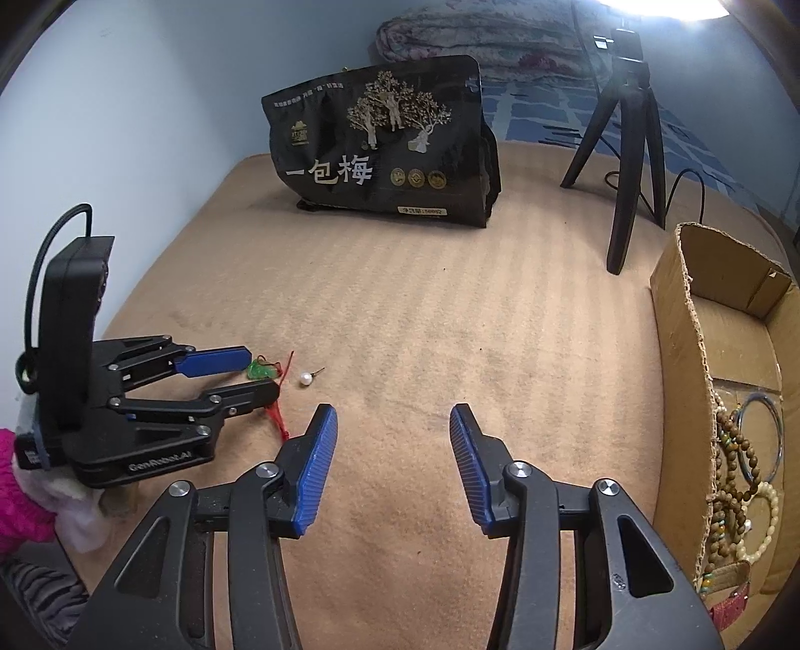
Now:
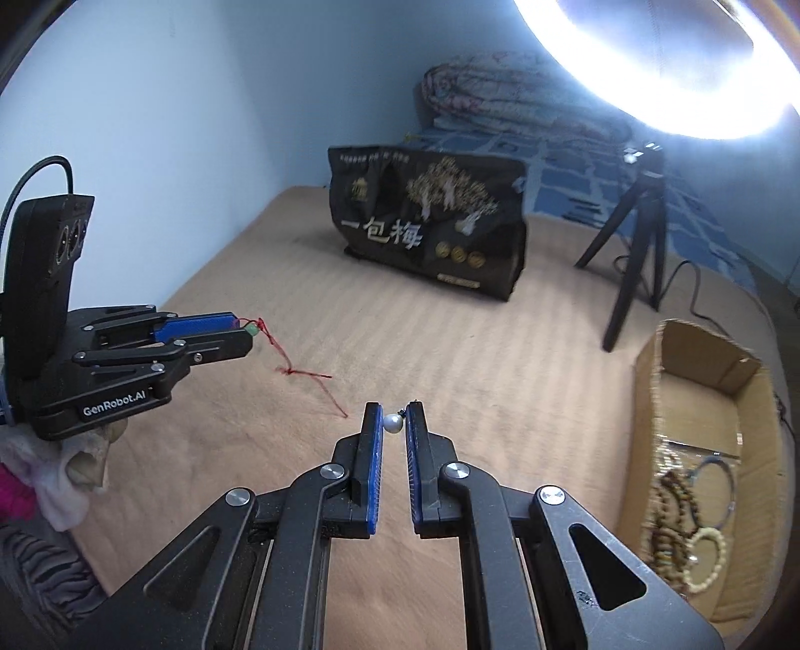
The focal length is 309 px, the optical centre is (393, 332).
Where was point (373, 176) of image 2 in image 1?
[311, 115]
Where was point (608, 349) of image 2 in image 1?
[615, 270]
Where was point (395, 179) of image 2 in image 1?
[334, 111]
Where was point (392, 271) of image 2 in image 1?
[348, 215]
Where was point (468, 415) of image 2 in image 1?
[448, 365]
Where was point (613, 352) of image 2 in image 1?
[622, 273]
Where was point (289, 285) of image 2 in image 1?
[240, 252]
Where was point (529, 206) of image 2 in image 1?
[501, 136]
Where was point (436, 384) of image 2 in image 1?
[403, 332]
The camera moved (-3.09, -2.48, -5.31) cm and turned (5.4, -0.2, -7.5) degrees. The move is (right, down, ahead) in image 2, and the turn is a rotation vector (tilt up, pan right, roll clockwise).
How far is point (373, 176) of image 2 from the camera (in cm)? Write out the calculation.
In image 1: (311, 115)
Lens distortion: too large to triangulate
Depth by eye ~ 31.5 cm
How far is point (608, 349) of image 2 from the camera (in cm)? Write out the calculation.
In image 1: (615, 270)
Lens distortion: too large to triangulate
Depth by eye ~ 25.5 cm
